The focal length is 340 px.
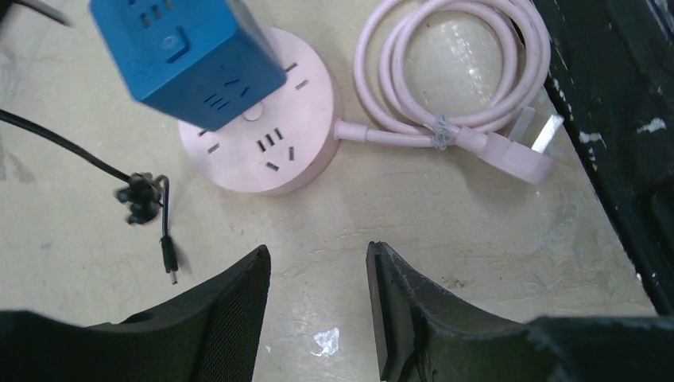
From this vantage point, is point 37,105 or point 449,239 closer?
point 449,239

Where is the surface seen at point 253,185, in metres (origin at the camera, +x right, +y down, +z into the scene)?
(-0.053, -0.005, 0.201)

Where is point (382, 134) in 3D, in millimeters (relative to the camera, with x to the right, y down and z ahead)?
(24, -35, 203)

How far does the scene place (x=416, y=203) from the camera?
0.690 ft

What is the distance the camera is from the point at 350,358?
0.214 meters

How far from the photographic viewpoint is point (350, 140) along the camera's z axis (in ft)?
0.684

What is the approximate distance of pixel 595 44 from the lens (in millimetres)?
192

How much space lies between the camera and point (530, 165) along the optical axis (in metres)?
0.169

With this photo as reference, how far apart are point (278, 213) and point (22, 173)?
221mm

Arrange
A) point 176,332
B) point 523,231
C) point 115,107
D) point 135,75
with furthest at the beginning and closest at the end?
point 115,107 → point 523,231 → point 135,75 → point 176,332

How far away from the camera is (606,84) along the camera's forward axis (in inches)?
7.50

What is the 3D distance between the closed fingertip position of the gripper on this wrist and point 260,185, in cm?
7.2

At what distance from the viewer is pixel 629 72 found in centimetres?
18.8

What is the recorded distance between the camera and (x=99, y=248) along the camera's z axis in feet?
0.833

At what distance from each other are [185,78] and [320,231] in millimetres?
117

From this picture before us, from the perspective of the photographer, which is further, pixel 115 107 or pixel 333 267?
pixel 115 107

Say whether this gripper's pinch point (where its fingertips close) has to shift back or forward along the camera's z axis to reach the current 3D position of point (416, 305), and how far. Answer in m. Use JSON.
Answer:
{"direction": "back", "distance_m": 0.067}

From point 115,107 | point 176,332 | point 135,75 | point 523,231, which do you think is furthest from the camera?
point 115,107

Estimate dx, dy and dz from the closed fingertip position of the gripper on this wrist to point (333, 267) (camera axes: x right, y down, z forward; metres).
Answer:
(0.002, 0.022, 0.070)

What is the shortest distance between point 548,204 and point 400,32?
137 millimetres

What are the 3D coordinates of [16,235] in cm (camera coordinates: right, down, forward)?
(-26.1, 3.3, 27.0)

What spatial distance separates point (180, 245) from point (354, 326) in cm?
13.4

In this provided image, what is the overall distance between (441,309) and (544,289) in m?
0.151

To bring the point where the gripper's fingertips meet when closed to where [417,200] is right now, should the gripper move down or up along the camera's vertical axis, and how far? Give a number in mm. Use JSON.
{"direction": "up", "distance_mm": 20}

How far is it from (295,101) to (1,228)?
0.272 m

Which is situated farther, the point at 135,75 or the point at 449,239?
the point at 449,239

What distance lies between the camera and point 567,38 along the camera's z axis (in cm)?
19.6
